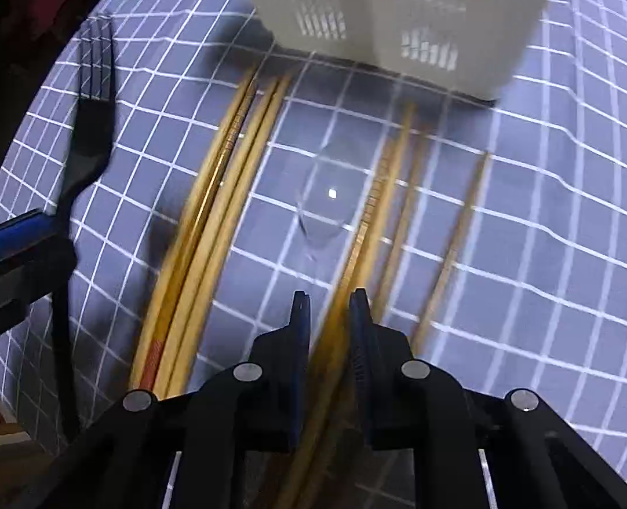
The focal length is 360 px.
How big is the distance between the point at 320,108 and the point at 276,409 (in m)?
0.145

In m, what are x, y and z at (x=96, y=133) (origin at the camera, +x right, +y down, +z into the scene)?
(-0.067, -0.035, 0.090)

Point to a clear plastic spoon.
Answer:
(327, 195)

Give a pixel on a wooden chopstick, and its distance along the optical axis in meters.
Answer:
(374, 206), 0.158 meters

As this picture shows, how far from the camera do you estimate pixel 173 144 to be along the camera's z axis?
7.31 inches

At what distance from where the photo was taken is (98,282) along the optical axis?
18.2 cm

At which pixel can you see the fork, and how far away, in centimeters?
[90, 137], 9.0 centimeters

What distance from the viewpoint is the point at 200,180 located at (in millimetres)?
174

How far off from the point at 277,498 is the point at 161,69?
261 millimetres

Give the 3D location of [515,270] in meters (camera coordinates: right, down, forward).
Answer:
(0.089, 0.009, 0.141)

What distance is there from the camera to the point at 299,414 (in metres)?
0.078

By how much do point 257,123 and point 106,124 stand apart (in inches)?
3.69

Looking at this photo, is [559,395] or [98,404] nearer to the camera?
[559,395]

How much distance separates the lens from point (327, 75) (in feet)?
0.570

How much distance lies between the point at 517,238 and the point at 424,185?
0.050 metres

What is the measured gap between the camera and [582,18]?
0.488 ft

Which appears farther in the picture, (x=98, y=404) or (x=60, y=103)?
(x=60, y=103)

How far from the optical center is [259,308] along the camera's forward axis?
161 millimetres

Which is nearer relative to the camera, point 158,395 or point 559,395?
point 559,395

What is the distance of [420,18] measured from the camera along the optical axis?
11.7 cm
